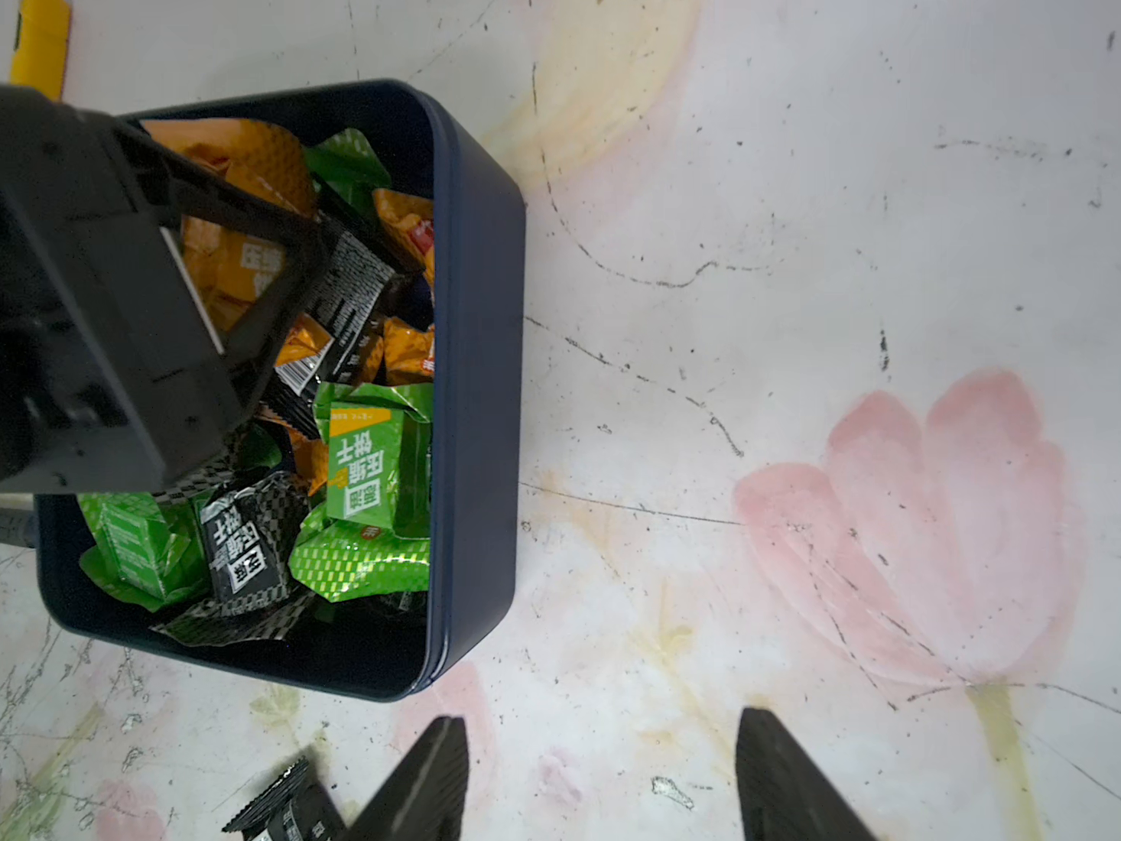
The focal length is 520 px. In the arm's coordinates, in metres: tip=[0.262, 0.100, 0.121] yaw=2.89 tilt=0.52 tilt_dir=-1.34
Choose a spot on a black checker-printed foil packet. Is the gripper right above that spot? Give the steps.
Black checker-printed foil packet: at (290, 823)
Where the gripper would land: (670, 589)
Error right in the picture ≈ -0.173 m
Error up in the picture ≈ -0.111 m
Picture right, in the arm's axes = (cos(yaw), sin(yaw)) = (cos(2.89), sin(2.89)) = (-0.969, 0.249)
Picture up, in the arm's axes = (-sin(yaw), cos(yaw)) = (-0.249, -0.969)
Move = error right × picture right + error up × picture up = -0.173 × (-0.969, 0.249) + (-0.111) × (-0.249, -0.969) = (0.195, 0.064) m
New position = tip + move = (0.262, 0.100) + (0.195, 0.064) = (0.457, 0.164) m
Distance to move = √(0.195² + 0.064²) = 0.205 m
Lined up (within 0.02 m)? 0.205 ≥ 0.02, so no
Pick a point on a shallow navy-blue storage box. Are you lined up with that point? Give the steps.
Shallow navy-blue storage box: at (372, 657)
Where the gripper would land: (670, 589)
Error right in the picture ≈ -0.108 m
Error up in the picture ≈ -0.023 m
Picture right, in the arm's axes = (cos(yaw), sin(yaw)) = (cos(2.89), sin(2.89)) = (-0.969, 0.249)
Picture up, in the arm's axes = (-sin(yaw), cos(yaw)) = (-0.249, -0.969)
Move = error right × picture right + error up × picture up = -0.108 × (-0.969, 0.249) + (-0.023) × (-0.249, -0.969) = (0.110, -0.005) m
New position = tip + move = (0.262, 0.100) + (0.110, -0.005) = (0.372, 0.095) m
Distance to move = √(0.110² + (-0.005)²) = 0.110 m
Lined up (within 0.02 m)? 0.110 ≥ 0.02, so no
